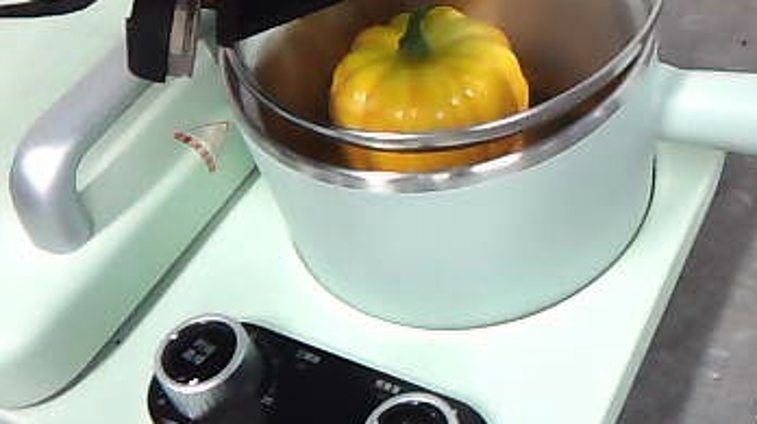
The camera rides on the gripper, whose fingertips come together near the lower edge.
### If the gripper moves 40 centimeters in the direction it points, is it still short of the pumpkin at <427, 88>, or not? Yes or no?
No.

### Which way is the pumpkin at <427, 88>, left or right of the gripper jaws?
Pretty sure it's left.

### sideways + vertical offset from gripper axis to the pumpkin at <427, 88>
The gripper should go 3.0 centimeters left and 2.9 centimeters down.

